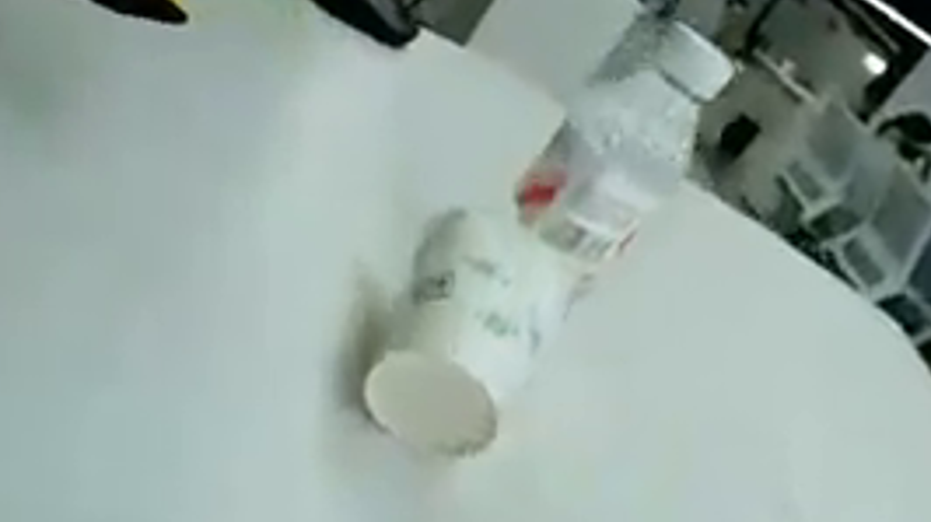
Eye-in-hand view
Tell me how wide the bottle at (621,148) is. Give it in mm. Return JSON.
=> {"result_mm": 58}
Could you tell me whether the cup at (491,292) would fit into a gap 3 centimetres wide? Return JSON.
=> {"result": false}
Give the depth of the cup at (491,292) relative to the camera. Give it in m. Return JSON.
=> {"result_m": 0.286}
